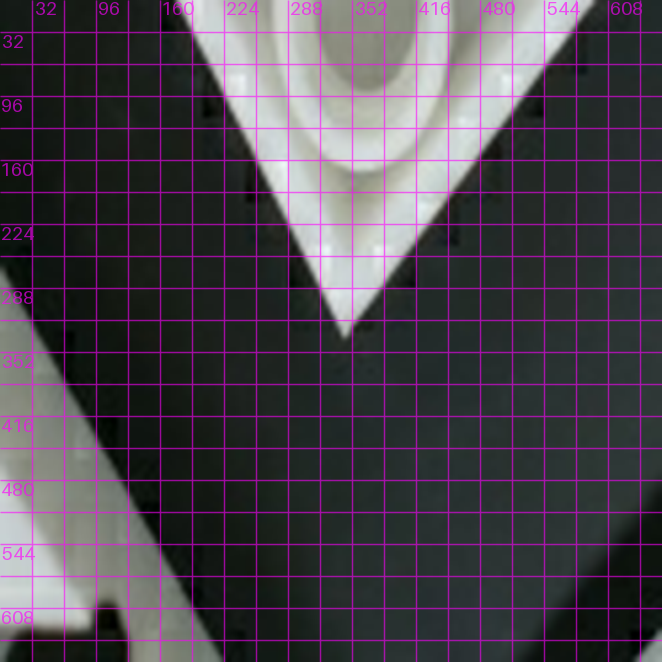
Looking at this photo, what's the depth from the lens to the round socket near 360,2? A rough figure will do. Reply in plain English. Roughly 17 cm from the viewpoint.
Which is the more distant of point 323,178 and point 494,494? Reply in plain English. Point 494,494 is further away.
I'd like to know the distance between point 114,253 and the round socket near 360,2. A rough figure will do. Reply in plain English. 6 cm or so.
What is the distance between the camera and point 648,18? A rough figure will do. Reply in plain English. About 17 cm from the camera.
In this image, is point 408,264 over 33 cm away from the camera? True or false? False.
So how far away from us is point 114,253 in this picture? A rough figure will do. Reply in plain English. I'd estimate 19 cm.
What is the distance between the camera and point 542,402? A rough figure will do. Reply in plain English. Roughly 19 cm from the viewpoint.
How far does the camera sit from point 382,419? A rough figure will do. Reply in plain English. Point 382,419 sits about 20 cm away.
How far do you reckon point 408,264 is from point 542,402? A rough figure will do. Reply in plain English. Around 4 cm, point to point.
